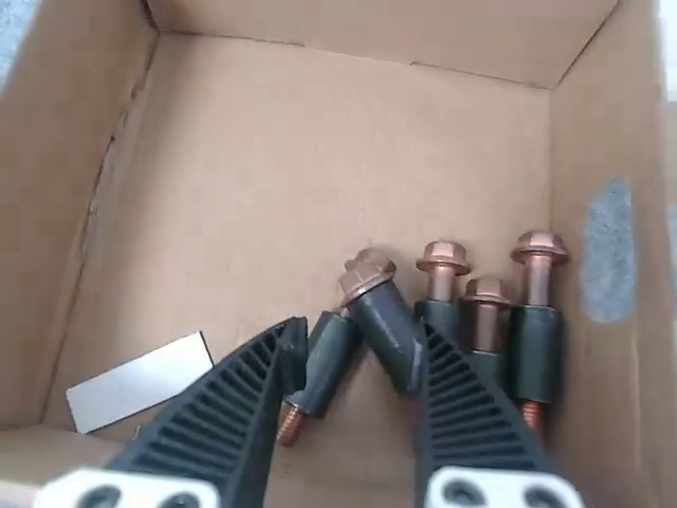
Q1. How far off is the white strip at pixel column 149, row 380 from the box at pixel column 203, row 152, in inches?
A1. I get 3.6 in.

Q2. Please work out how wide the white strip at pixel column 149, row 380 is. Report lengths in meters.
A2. About 0.017 m, judging by the image.

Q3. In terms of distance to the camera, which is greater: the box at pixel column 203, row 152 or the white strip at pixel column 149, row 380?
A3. The farther one is the box.

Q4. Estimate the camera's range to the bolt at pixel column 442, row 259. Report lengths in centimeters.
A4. It's about 17.8 cm away.

